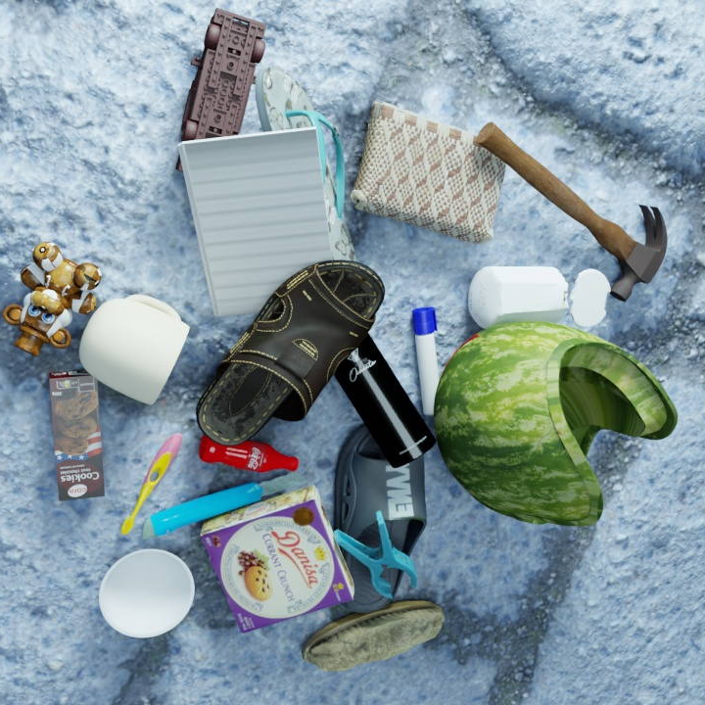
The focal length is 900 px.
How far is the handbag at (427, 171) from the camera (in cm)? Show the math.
Edge pixels: (363, 153), (499, 194)
Real span across the view: about 16.6 cm
Span in pixels = sqrt((499 - 363)^2 + (194 - 153)^2) = 142 px
Distance from the camera = focal length * real span / span in pixels = 900 * 16.6 / 142 = 105.2 cm
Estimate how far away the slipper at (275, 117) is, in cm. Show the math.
Edge pixels: (257, 75), (354, 257)
Real span across the view: about 22.8 cm
Span in pixels = sqrt((354 - 257)^2 + (257 - 75)^2) = 206 px
Distance from the camera = focal length * real span / span in pixels = 900 * 22.8 / 206 = 99.6 cm
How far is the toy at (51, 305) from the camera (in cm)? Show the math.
Edge pixels: (73, 261), (27, 351)
Real span across the view: about 10.8 cm
Span in pixels = sqrt((73 - 27)^2 + (351 - 261)^2) = 101 px
Distance from the camera = focal length * real span / span in pixels = 900 * 10.8 / 101 = 96.2 cm
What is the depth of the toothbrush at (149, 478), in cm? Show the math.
Edge pixels: (181, 434), (121, 533)
Real span across the view: about 13.5 cm
Span in pixels = sqrt((181 - 121)^2 + (533 - 434)^2) = 116 px
Distance from the camera = focal length * real span / span in pixels = 900 * 13.5 / 116 = 104.7 cm
